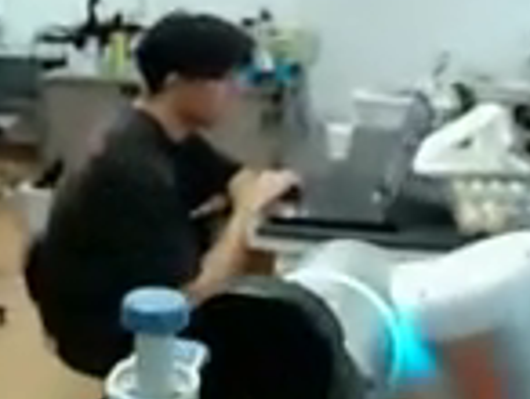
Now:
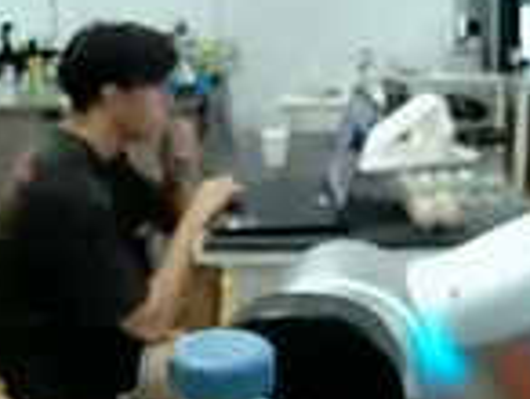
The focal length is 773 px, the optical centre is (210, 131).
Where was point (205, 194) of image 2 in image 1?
[262, 182]
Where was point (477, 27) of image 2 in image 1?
out of view
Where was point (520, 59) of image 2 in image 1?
out of view
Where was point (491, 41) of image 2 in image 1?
out of view
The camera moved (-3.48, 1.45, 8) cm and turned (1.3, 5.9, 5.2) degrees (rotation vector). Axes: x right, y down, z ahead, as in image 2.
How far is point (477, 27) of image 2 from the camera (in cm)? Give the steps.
Match in image 1: out of view, so can't triangulate
Estimated depth ≈ 487.3 cm
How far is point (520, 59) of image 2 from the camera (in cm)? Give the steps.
Match in image 1: out of view, so can't triangulate
Estimated depth ≈ 463.9 cm
